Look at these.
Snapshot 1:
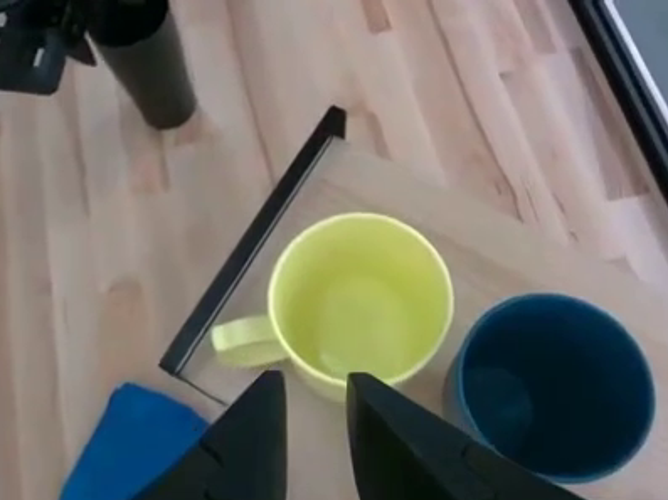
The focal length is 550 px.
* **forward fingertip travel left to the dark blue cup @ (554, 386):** 6.2 inches.
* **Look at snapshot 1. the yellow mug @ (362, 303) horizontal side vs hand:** Right.
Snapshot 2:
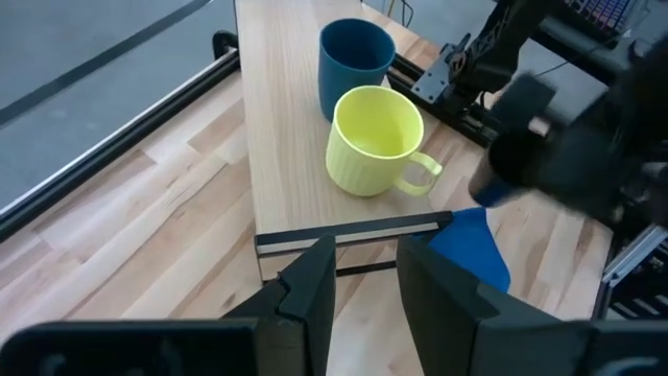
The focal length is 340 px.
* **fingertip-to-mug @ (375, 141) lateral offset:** Right by 1.3 inches.
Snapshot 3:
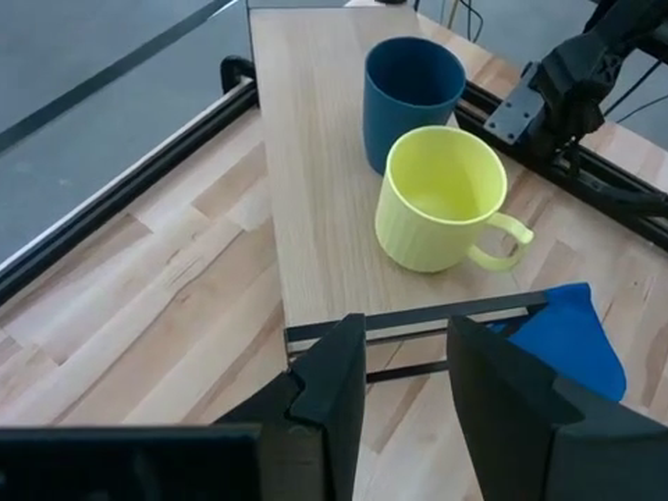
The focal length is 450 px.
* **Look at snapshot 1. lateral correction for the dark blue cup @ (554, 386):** Right by 5.3 inches.
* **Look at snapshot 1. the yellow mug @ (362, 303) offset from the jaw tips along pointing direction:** 8.5 inches.
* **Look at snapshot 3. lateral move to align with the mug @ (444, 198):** Right by 2.1 inches.
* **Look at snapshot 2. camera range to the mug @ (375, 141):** 14.9 inches.
